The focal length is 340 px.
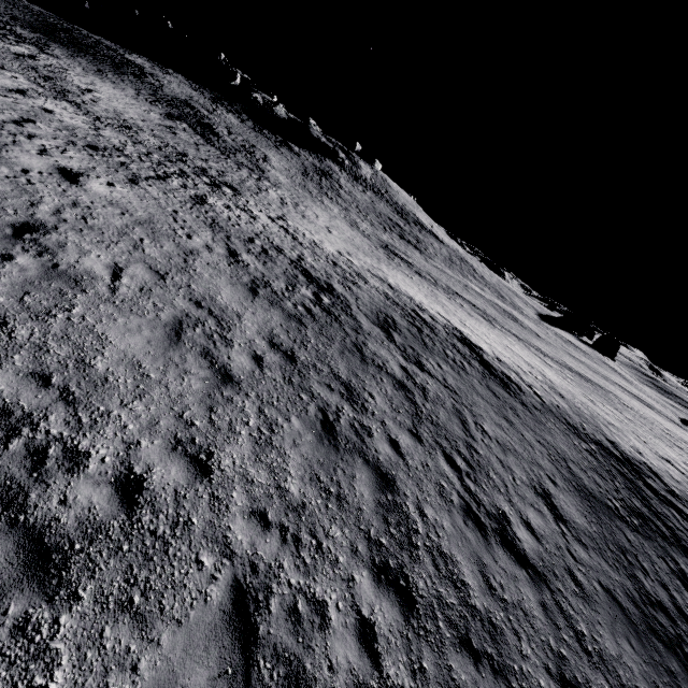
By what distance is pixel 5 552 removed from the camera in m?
3.82

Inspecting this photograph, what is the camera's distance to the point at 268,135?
191ft

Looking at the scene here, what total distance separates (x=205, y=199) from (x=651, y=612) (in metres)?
22.3

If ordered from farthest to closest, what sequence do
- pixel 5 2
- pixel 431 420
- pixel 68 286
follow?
1. pixel 5 2
2. pixel 431 420
3. pixel 68 286

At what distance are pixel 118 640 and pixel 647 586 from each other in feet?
41.4

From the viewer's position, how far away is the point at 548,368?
86.8 ft

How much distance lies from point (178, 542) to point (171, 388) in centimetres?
285

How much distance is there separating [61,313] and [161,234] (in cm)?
547

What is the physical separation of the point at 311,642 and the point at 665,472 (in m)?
21.0

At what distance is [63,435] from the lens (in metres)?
5.01

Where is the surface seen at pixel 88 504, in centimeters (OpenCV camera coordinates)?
(-338, 213, 455)

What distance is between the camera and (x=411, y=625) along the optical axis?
220 inches

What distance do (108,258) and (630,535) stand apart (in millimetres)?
17343

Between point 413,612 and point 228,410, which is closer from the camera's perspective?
point 413,612

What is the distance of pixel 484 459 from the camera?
1034cm

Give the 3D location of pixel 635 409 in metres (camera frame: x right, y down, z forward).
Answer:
(26.86, 5.99, 31.66)

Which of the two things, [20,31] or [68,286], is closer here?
[68,286]

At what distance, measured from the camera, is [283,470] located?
257 inches

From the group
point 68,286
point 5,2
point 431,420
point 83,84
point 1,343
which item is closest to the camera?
point 1,343

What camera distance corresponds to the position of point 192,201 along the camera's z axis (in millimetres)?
16031

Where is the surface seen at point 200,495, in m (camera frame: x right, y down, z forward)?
(-2.25, 2.37, 5.39)

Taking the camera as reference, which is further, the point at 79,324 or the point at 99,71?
the point at 99,71

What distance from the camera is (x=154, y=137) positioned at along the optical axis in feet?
85.6
